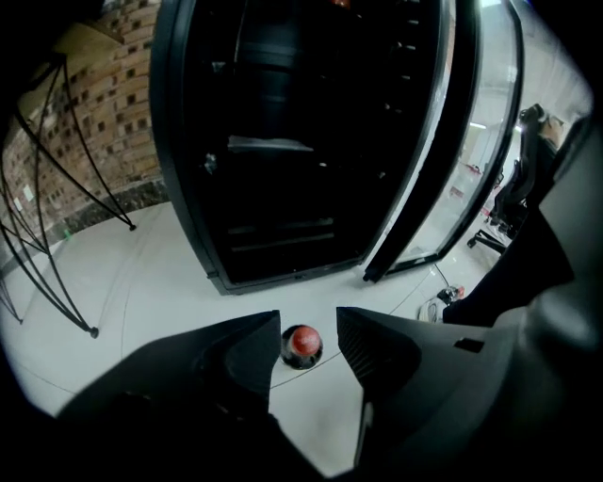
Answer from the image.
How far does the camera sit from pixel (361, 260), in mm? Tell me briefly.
The camera sees pixel (361, 260) at a depth of 397 mm.
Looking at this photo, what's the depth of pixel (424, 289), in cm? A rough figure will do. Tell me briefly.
The estimated depth of pixel (424, 289) from the camera is 40 cm.
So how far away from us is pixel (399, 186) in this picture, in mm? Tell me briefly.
In camera coordinates, pixel (399, 186) has a depth of 246 mm.
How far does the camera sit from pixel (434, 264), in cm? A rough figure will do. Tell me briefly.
The depth of pixel (434, 264) is 48 cm.
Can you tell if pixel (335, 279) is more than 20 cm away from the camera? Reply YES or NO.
YES
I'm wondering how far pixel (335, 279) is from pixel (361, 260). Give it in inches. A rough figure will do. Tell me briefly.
From pixel (361, 260) to pixel (335, 279) it is 4 in.
